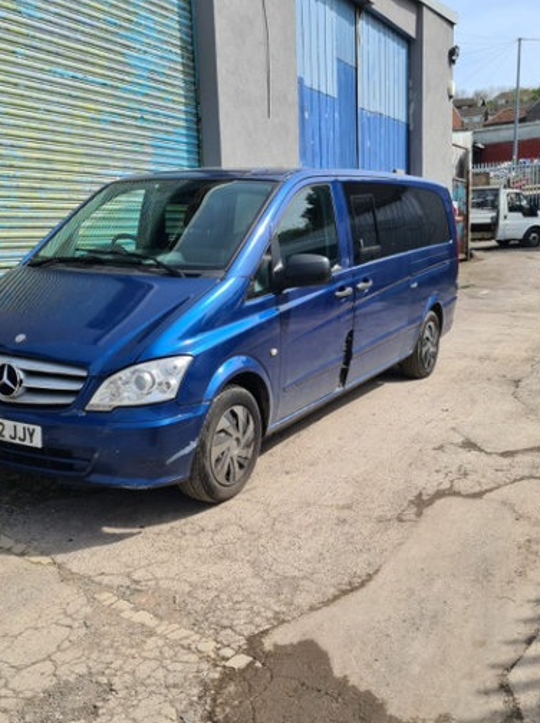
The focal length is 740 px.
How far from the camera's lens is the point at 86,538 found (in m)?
3.87

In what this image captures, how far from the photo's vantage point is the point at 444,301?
24.8 feet

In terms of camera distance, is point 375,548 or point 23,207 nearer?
point 375,548

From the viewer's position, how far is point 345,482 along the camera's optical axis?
4.68 metres

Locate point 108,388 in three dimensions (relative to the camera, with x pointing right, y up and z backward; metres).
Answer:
(-0.81, -0.14, -3.65)

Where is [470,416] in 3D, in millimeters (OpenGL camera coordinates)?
(1612, -443, -6012)

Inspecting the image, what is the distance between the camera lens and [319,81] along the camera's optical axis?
11.5 m

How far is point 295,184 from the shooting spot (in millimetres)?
4989

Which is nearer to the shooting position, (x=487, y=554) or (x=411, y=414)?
(x=487, y=554)

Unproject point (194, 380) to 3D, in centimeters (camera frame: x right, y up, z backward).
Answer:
(-39, -10, -383)

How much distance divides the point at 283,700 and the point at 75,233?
3.50 m

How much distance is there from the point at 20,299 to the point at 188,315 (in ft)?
3.65

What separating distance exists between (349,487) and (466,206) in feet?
53.9

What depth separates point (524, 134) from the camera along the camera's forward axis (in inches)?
2389

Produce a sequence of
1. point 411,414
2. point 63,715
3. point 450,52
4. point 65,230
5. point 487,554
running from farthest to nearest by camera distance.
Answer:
point 450,52, point 411,414, point 65,230, point 487,554, point 63,715

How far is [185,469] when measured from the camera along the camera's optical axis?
387 cm

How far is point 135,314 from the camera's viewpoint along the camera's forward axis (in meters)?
3.95

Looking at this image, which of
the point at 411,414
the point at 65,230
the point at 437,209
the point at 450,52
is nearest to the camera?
the point at 65,230

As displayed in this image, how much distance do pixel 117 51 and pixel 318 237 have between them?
386 centimetres

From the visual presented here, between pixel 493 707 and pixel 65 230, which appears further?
pixel 65 230

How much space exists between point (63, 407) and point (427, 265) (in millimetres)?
4268

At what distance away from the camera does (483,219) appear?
23515mm

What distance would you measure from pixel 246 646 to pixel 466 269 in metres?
16.2
